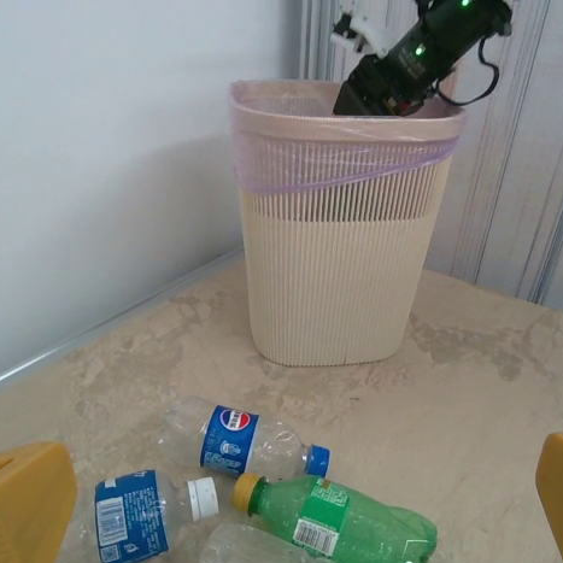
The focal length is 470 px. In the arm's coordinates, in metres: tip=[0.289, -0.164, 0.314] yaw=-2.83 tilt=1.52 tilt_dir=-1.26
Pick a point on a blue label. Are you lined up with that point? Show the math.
Blue label: pixel (128, 509)
Going straight down, the gripper lands: below the image
Gap right in the image ≈ -0.121 m
Gap up in the image ≈ 0.155 m
Image right, in the arm's axes = (cos(yaw), sin(yaw)) = (cos(-2.83), sin(-2.83)) = (-0.952, -0.307)
Image up, in the arm's axes = (-sin(yaw), cos(yaw)) = (0.307, -0.952)
Move = gap right · image right + gap up · image up = -0.121 · (-0.952, -0.307) + 0.155 · (0.307, -0.952) = (0.163, -0.110) m
Goal = tip + move = (0.289, -0.164) + (0.163, -0.110) = (0.452, -0.274) m
Distance to move = √(0.163² + (-0.110)²) = 0.197 m
Lined up (within 0.02 m)? 0.197 ≥ 0.02, so no
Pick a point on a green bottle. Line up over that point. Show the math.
Green bottle: pixel (377, 539)
Going straight down, the gripper lands: below the image
Gap right in the image ≈ 0.062 m
Gap up in the image ≈ 0.143 m
Image right, in the arm's axes = (cos(yaw), sin(yaw)) = (cos(-2.83), sin(-2.83)) = (-0.952, -0.307)
Image up, in the arm's axes = (-sin(yaw), cos(yaw)) = (0.307, -0.952)
Move = gap right · image right + gap up · image up = 0.062 · (-0.952, -0.307) + 0.143 · (0.307, -0.952) = (-0.015, -0.155) m
Goal = tip + move = (0.289, -0.164) + (-0.015, -0.155) = (0.274, -0.319) m
Distance to move = √((-0.015)² + (-0.155)²) = 0.156 m
Lined up already (within 0.02 m)? 0.156 ≥ 0.02, so no
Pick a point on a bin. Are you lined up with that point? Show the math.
Bin: pixel (342, 192)
Going straight down, the gripper lands: below the image
Gap right in the image ≈ 0.042 m
Gap up in the image ≈ 0.378 m
Image right, in the arm's axes = (cos(yaw), sin(yaw)) = (cos(-2.83), sin(-2.83)) = (-0.952, -0.307)
Image up, in the arm's axes = (-sin(yaw), cos(yaw)) = (0.307, -0.952)
Move = gap right · image right + gap up · image up = 0.042 · (-0.952, -0.307) + 0.378 · (0.307, -0.952) = (0.076, -0.373) m
Goal = tip + move = (0.289, -0.164) + (0.076, -0.373) = (0.365, -0.537) m
Distance to move = √(0.076² + (-0.373)²) = 0.381 m
Lined up (within 0.02 m)? 0.381 ≥ 0.02, so no
